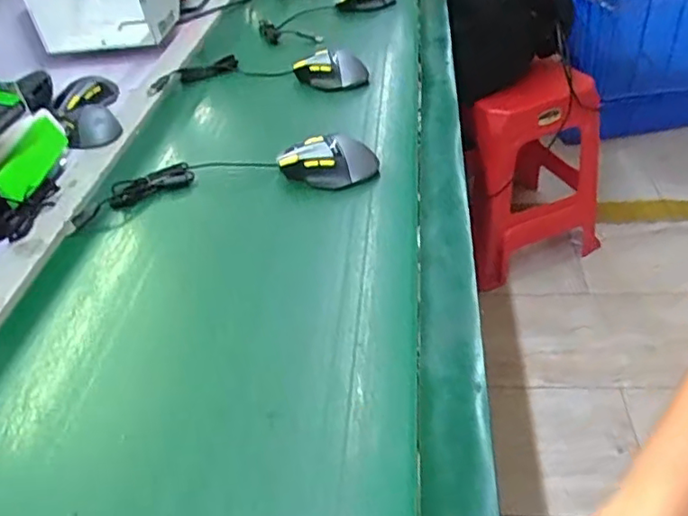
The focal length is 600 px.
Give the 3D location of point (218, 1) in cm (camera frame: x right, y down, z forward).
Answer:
(-28.5, -58.3, 135.4)

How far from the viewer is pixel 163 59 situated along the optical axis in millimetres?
1012

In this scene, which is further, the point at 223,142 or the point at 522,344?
the point at 522,344

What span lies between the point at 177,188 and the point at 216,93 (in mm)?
283

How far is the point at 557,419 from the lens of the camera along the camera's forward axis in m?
1.246

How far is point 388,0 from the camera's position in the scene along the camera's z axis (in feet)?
3.819

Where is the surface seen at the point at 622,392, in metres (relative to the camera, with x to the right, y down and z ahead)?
(0.587, 0.284, 1.257)

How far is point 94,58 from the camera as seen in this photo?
3.355 ft

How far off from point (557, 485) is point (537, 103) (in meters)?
0.805

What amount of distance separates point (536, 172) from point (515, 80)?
0.434 meters

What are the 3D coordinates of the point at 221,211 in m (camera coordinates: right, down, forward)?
(-0.142, -0.054, 0.690)

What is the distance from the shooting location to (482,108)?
1339 millimetres

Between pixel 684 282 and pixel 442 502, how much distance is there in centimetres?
133.7

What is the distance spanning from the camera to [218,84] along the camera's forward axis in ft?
3.068

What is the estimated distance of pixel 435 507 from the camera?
1.288 feet

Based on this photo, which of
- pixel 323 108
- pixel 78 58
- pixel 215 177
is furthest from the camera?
pixel 78 58

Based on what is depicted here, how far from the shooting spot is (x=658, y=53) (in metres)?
1.789

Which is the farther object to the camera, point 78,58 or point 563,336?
point 563,336

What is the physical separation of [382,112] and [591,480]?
815mm

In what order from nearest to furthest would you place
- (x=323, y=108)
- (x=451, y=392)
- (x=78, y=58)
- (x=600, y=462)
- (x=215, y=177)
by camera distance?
(x=451, y=392) → (x=215, y=177) → (x=323, y=108) → (x=78, y=58) → (x=600, y=462)

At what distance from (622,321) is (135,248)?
1.207m

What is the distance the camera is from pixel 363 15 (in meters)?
1.127
